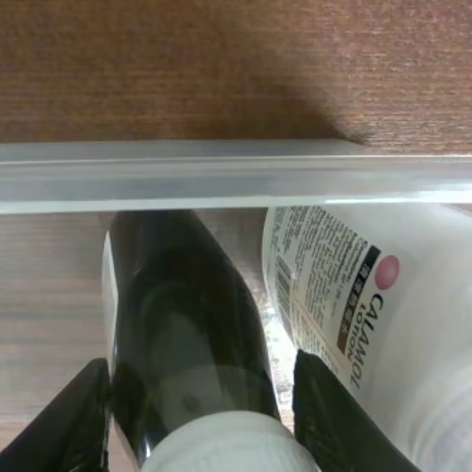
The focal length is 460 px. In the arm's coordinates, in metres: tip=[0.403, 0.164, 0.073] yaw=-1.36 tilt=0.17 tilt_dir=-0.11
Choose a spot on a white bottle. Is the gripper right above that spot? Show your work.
White bottle: at (427, 303)
Spot straight below the gripper: (173, 250)
Offset right in the image ~ 0.039 m
Offset up in the image ~ 0.024 m, after correcting for the viewing angle (in raw pixels, the point is below the landing spot)
Image right, in the arm's axes = (cos(yaw), sin(yaw)) = (cos(-1.36), sin(-1.36)) = (0.209, -0.978)
Image up, in the arm's axes = (-sin(yaw), cos(yaw)) = (0.978, 0.209)
Move = offset right * image right + offset up * image up = 0.039 * (0.209, -0.978) + 0.024 * (0.978, 0.209) = (0.032, -0.033) m
Target = tip + move = (0.403, 0.164) + (0.032, -0.033) = (0.435, 0.131) m
Distance to move = sqrt(0.032**2 + (-0.033)**2) = 0.046 m
Lined up (within 0.02 m)? 0.046 >= 0.02, so no
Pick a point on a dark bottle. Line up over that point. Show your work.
Dark bottle: at (190, 360)
Spot straight below the gripper: (173, 250)
Offset right in the image ~ 0.001 m
Offset up in the image ~ 0.010 m, after correcting for the viewing angle (in raw pixels, the point is below the landing spot)
Image right, in the arm's axes = (cos(yaw), sin(yaw)) = (cos(-1.36), sin(-1.36)) = (0.209, -0.978)
Image up, in the arm's axes = (-sin(yaw), cos(yaw)) = (0.978, 0.209)
Move = offset right * image right + offset up * image up = 0.001 * (0.209, -0.978) + 0.010 * (0.978, 0.209) = (0.010, 0.001) m
Target = tip + move = (0.403, 0.164) + (0.010, 0.001) = (0.413, 0.165) m
Distance to move = sqrt(0.010**2 + 0.001**2) = 0.010 m
Lined up before moving (within 0.02 m)? 0.010 < 0.02, so yes
